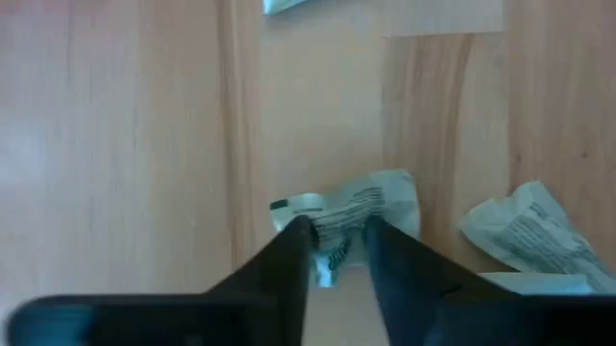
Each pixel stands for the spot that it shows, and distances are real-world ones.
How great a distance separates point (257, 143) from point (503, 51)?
8.7cm

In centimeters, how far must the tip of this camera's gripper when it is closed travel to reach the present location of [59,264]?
10.1

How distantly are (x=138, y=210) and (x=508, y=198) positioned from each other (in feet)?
0.42

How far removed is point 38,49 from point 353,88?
110 millimetres

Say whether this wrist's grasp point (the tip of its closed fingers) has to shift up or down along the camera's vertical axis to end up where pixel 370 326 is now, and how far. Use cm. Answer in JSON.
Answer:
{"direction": "down", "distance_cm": 3.3}

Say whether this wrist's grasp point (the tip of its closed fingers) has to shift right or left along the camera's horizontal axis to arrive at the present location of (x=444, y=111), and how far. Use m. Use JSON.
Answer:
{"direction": "right", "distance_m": 0.034}

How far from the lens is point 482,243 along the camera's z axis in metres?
0.10

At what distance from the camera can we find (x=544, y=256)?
0.311 ft

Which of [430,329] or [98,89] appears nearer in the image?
[430,329]

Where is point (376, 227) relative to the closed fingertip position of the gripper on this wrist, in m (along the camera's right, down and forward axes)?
(0.010, -0.003, -0.014)

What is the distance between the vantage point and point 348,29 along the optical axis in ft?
0.34

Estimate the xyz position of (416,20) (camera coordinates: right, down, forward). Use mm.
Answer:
(35, -51, 102)

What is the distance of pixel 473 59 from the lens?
0.10m

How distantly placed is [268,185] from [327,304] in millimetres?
46

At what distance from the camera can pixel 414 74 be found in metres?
0.10

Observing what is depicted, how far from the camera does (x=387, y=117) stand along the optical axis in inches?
4.09

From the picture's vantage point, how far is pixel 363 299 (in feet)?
0.34

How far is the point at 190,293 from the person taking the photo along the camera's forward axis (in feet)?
0.36

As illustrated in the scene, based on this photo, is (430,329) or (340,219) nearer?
(430,329)

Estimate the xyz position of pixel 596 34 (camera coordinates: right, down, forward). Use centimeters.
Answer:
(9.2, -4.6, 10.0)

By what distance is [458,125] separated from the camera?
0.10 m

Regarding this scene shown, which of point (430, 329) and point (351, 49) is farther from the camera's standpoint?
point (351, 49)

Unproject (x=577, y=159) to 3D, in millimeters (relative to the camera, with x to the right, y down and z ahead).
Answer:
(88, -6, 102)

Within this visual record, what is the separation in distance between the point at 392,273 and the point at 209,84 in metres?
0.08

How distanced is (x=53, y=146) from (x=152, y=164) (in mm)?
37
